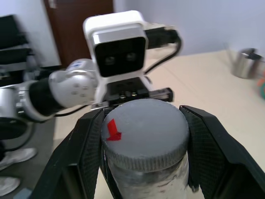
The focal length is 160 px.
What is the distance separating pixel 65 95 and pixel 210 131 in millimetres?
208

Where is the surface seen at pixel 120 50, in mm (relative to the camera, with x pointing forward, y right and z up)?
(129, -6, 37)

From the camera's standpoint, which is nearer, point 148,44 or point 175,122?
point 175,122

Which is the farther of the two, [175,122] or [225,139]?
[175,122]

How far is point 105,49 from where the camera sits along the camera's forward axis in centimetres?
12.4

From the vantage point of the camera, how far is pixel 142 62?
0.485ft

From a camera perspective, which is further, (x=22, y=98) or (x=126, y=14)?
(x=22, y=98)

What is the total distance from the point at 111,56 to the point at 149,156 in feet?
0.283

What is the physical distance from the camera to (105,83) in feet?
0.529

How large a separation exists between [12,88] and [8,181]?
1.090 metres

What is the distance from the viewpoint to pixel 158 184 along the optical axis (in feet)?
0.264

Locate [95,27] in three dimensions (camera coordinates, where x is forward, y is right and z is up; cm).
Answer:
(12.2, -2.5, 5.3)

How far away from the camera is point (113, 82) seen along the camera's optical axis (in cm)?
16.1

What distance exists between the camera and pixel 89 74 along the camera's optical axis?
0.226 m

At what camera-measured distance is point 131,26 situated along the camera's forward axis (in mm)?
128

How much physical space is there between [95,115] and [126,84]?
80 mm

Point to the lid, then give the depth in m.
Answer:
(142, 132), 0.083 m

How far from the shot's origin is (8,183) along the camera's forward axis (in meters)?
1.002
